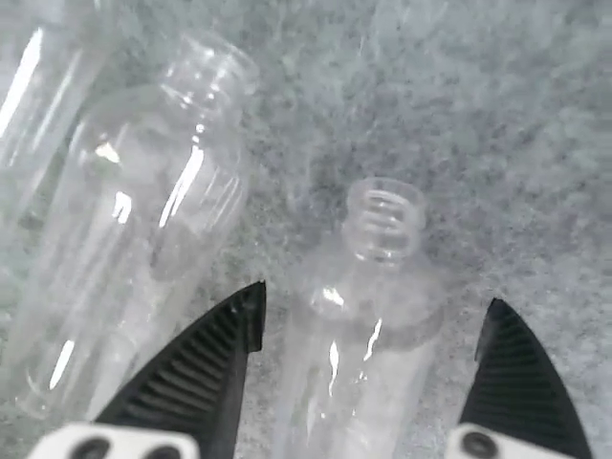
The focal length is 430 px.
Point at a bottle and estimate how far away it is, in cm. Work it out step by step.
Location: (364, 325)
Endpoints: (290, 313), (438, 331)
Span in the image = √((438 − 290)² + (331 − 313)²) = 149 px
True span ≈ 5.2 cm
Depth = focal length × true span / span in the image = 430 × 5.2 / 149 = 15.0 cm
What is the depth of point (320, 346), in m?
0.156
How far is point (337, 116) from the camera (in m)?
0.120
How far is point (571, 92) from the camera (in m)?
0.112
